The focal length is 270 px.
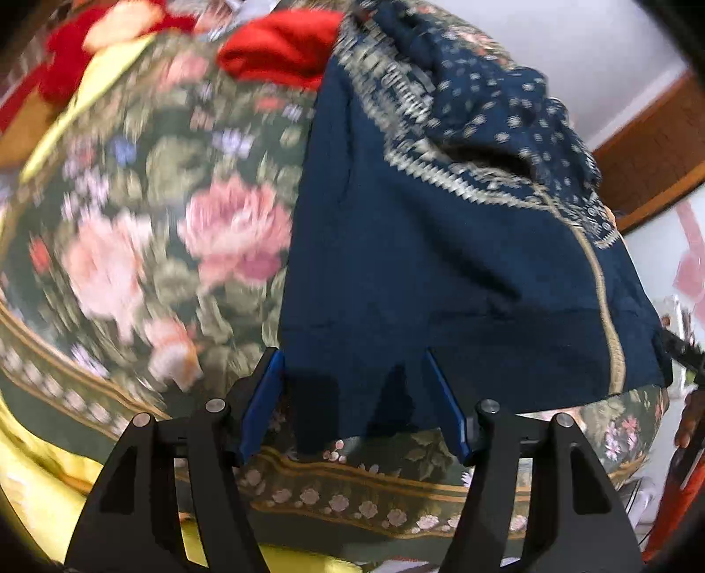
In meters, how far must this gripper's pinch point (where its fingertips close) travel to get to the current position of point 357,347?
0.003

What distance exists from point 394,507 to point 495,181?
0.238m

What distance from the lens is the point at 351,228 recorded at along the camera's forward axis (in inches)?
5.81

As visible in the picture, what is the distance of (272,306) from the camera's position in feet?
0.425

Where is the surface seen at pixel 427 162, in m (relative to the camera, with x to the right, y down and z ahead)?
(0.058, -0.095, 0.193)

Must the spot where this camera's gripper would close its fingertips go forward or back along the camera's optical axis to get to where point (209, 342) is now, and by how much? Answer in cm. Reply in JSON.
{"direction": "back", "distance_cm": 1.9}

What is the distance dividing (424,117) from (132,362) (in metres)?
0.281

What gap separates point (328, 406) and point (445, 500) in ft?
0.274

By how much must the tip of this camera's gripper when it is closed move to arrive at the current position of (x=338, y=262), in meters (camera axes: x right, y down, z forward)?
(-0.008, -0.045, 0.009)

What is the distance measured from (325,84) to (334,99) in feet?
0.044

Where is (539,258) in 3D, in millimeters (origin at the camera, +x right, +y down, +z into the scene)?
(121, -16, 145)

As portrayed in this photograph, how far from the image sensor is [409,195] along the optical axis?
16.9 cm

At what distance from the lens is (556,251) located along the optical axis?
14.6 centimetres

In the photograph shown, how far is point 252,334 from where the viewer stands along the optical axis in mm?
122

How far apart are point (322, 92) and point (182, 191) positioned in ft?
0.365

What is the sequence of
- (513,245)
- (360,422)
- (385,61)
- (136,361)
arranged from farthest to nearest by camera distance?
1. (385,61)
2. (513,245)
3. (360,422)
4. (136,361)

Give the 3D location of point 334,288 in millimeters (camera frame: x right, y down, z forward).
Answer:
(-10, 2, 135)

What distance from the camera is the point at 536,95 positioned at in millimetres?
182

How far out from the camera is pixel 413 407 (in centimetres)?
12.9

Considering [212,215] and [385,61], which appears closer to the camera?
[212,215]

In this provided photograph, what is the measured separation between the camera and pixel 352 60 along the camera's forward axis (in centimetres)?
15.6

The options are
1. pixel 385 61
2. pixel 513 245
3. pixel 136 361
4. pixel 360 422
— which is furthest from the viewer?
pixel 385 61

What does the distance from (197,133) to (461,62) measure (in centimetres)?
26.5

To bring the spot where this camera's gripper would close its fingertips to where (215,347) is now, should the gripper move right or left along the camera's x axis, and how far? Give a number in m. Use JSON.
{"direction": "left", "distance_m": 0.065}

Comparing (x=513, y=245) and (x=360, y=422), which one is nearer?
(x=360, y=422)

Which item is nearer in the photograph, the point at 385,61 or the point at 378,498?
the point at 378,498

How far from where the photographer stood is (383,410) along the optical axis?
12.9 cm
